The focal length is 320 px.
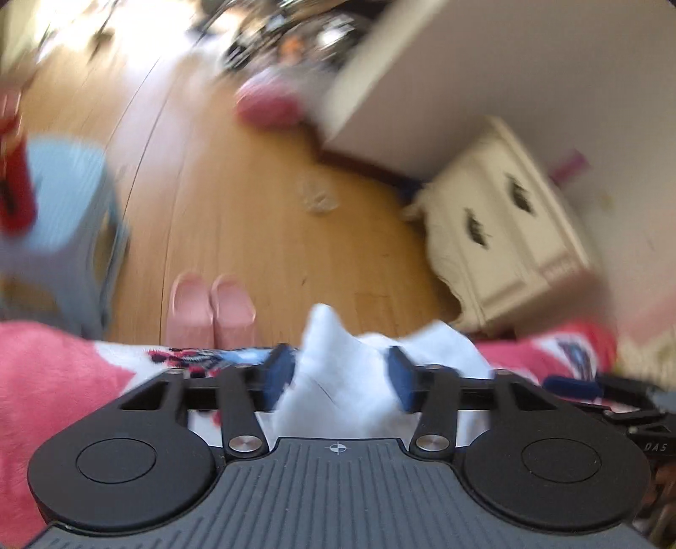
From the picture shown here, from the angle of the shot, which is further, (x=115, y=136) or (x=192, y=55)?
(x=192, y=55)

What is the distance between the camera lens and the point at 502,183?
84.5cm

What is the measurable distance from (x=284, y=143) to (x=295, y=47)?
75.2 cm

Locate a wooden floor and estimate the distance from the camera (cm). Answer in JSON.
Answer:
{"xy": [262, 203], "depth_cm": 88.7}

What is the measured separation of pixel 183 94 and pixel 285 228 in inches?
28.07

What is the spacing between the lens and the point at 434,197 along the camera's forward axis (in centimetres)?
109.0

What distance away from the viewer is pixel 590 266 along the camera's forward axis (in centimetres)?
61.2

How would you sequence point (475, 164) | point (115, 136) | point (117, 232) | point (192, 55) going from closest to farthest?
point (117, 232) → point (115, 136) → point (475, 164) → point (192, 55)

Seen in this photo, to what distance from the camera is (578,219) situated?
2.849 feet

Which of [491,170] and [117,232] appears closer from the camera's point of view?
[117,232]

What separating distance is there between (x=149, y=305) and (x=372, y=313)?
59.3 centimetres

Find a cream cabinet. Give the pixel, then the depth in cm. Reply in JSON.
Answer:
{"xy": [507, 228], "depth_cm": 83.0}

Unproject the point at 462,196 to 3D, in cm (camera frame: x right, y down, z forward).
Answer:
(40.9, -26.9, 98.3)

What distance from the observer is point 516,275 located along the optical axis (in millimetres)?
800

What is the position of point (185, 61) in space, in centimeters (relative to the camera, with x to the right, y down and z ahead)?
(-70.3, -97.6, 105.7)

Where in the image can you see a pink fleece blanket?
(51,372)

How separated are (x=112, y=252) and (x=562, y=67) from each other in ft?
4.92

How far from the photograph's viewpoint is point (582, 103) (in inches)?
34.70

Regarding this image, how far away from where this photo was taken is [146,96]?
33.26 inches

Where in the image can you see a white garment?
(338,338)

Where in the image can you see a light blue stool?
(72, 203)

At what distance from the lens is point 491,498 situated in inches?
1.67
